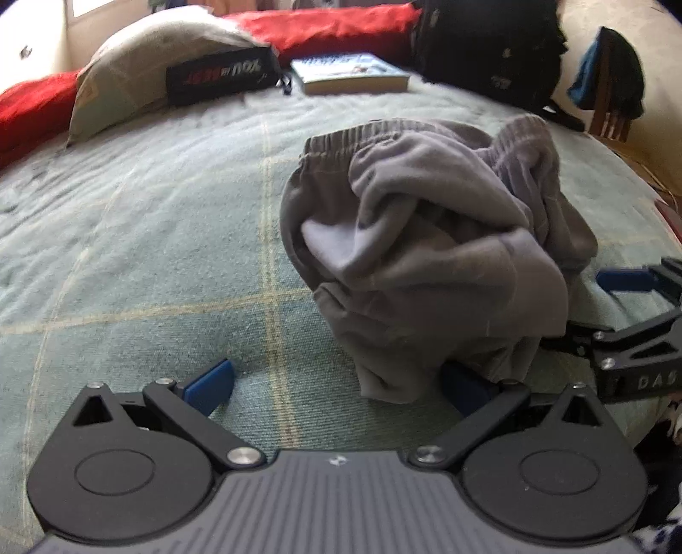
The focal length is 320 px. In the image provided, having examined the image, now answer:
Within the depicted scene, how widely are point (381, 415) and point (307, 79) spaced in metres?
0.51

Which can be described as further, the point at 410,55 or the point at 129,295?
the point at 410,55

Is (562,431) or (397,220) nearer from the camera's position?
(562,431)

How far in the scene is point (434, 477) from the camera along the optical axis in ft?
0.17

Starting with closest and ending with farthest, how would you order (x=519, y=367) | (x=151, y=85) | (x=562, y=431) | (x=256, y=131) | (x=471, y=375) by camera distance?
1. (x=562, y=431)
2. (x=471, y=375)
3. (x=519, y=367)
4. (x=256, y=131)
5. (x=151, y=85)

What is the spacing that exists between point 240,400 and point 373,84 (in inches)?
20.37

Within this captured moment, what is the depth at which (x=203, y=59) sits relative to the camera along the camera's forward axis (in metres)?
0.43

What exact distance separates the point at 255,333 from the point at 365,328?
0.193 ft

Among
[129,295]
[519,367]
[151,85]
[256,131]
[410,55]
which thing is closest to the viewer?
[519,367]

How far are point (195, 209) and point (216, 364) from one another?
0.486 feet

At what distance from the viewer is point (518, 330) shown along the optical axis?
111mm

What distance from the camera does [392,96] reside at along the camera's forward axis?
431 millimetres

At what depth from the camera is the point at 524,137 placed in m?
0.13

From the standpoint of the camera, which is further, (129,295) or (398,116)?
(398,116)

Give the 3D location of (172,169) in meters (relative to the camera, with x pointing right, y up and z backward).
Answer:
(-0.165, 0.118, -0.272)

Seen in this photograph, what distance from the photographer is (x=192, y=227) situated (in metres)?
0.21

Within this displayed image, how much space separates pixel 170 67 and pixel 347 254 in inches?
22.35

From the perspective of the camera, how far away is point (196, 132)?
347 millimetres

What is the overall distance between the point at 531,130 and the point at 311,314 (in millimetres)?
152

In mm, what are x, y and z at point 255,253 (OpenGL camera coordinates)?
(-50, 21, -190)

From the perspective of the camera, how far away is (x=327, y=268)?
12.7cm

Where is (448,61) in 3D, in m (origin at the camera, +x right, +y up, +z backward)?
(0.238, 0.487, -0.527)

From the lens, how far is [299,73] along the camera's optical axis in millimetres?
475
